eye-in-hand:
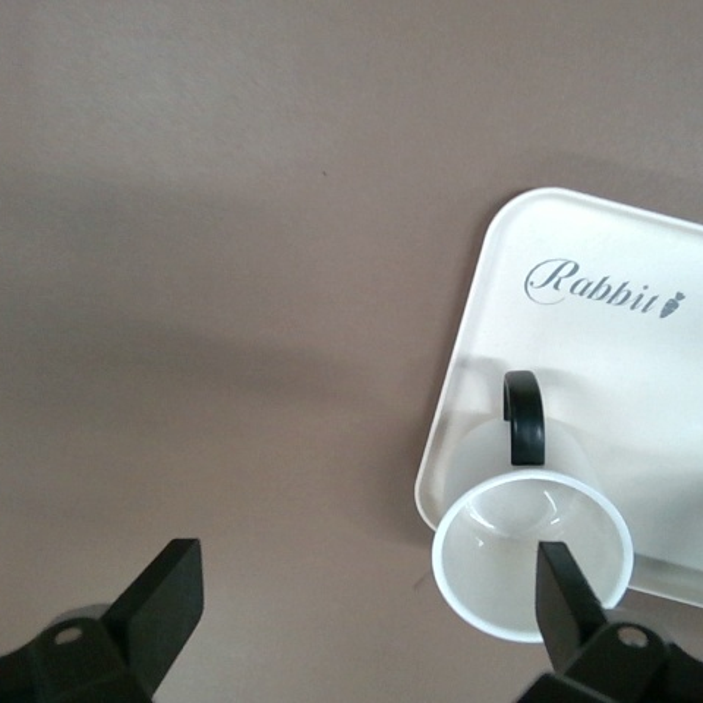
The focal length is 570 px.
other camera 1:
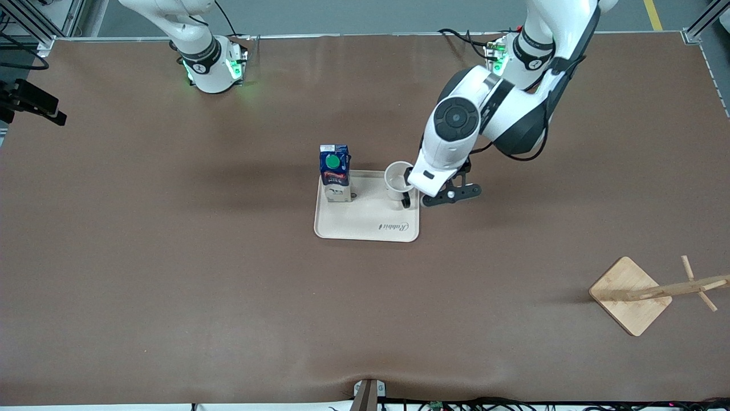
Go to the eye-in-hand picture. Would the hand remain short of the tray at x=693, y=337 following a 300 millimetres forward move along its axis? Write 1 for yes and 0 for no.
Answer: 0
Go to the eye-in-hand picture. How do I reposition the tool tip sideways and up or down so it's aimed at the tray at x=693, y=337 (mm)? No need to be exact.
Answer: 174 millimetres right and 60 millimetres up should do it.
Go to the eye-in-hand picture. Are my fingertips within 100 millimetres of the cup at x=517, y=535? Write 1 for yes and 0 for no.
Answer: 0
